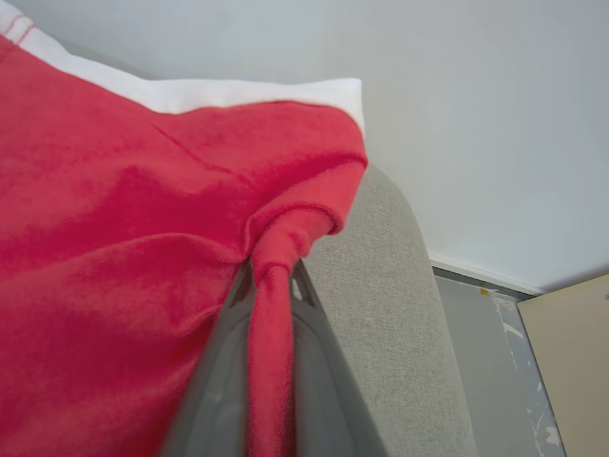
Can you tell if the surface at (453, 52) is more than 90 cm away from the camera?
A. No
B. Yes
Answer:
A.
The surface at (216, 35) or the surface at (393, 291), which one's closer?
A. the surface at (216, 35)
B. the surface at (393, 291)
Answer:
B.
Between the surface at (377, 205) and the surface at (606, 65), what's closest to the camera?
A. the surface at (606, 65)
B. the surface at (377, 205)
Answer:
B.
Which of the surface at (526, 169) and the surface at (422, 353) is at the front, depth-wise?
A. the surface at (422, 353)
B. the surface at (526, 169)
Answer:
A.
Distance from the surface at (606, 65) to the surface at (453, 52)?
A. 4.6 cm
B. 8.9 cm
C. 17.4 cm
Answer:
C.
